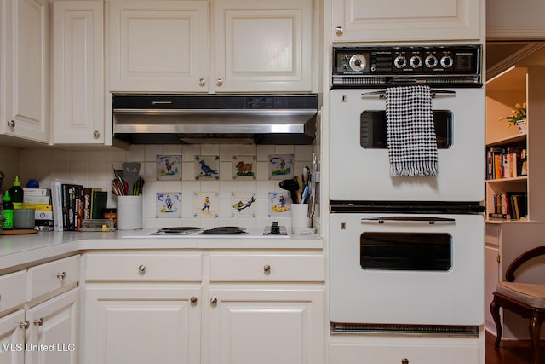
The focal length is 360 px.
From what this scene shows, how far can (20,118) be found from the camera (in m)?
1.66

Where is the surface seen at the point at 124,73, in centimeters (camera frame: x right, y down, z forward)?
(-75, -55, 185)

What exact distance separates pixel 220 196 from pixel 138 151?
0.56 metres

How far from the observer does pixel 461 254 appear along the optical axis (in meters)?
1.54

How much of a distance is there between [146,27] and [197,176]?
0.83 meters

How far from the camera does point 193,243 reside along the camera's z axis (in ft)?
5.27

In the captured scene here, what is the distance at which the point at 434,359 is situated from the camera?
61.1 inches

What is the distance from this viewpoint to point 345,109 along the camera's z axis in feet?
5.15

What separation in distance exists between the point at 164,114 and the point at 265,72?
56 centimetres

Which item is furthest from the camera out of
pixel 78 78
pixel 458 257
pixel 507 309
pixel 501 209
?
pixel 501 209

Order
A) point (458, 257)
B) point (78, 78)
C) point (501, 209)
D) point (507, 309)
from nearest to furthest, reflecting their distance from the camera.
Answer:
1. point (458, 257)
2. point (78, 78)
3. point (507, 309)
4. point (501, 209)

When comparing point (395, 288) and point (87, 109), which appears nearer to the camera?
point (395, 288)

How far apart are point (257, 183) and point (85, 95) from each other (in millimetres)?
1015

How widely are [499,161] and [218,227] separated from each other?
2720mm

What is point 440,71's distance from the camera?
1.56 metres

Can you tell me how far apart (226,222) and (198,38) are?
1006mm

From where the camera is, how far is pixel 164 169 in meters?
2.15

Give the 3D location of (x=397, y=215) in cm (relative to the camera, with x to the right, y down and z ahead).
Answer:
(54, 14, 157)

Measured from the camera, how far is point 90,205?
2.03 m

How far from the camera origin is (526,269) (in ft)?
8.68

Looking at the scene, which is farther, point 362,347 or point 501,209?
point 501,209

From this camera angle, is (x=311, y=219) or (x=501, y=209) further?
(x=501, y=209)

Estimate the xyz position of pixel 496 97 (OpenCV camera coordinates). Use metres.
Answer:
(2.13, -0.80, 3.46)
